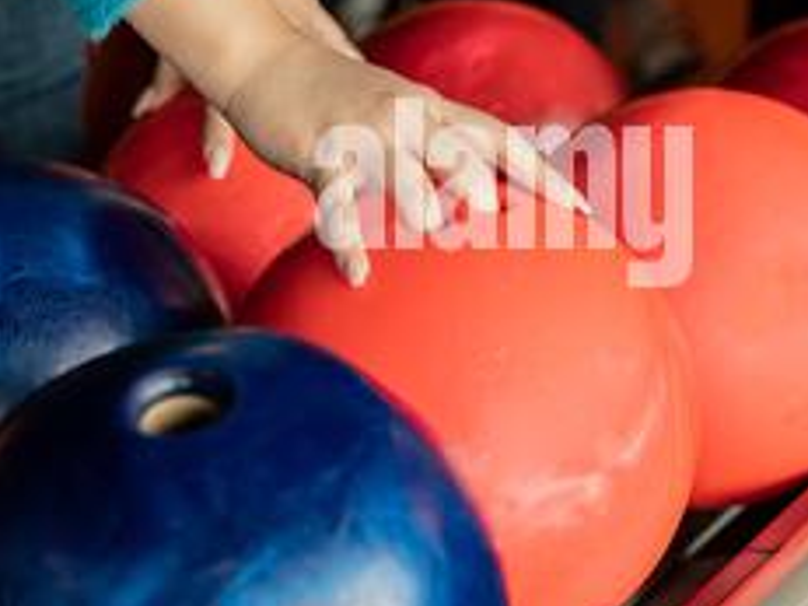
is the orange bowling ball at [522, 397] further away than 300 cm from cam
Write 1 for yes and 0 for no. 0
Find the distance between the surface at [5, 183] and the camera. 158 cm
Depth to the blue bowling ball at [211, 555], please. 124 cm
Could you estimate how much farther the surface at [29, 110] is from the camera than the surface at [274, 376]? 61 cm
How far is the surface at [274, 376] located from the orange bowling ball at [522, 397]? 14 cm
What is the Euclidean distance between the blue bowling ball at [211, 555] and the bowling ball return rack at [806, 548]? 39 cm
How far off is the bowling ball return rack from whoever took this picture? 155 cm
